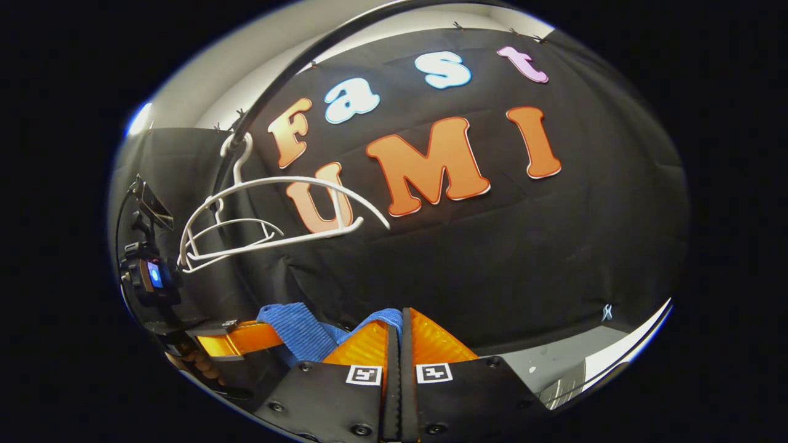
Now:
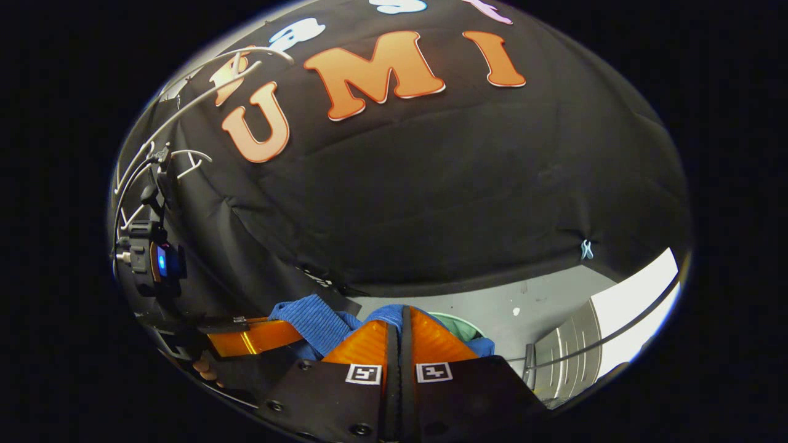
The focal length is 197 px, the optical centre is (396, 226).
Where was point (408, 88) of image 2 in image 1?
[458, 189]
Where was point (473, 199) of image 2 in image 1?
[506, 284]
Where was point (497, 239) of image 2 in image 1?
[524, 315]
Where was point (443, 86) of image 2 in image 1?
[488, 186]
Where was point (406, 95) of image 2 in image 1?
[456, 197]
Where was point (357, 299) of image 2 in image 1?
hidden
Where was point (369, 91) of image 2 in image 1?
[424, 191]
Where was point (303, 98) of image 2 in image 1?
[366, 187]
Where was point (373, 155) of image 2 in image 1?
[425, 247]
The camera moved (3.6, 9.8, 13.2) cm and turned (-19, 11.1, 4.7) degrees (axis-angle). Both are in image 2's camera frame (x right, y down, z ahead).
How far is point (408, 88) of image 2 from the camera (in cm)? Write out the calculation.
Same point in image 1: (458, 189)
Lens distortion: too large to triangulate
Depth ≈ 42.9 cm
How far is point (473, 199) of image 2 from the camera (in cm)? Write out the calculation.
Same point in image 1: (506, 284)
Lens distortion: too large to triangulate
Depth ≈ 68.4 cm
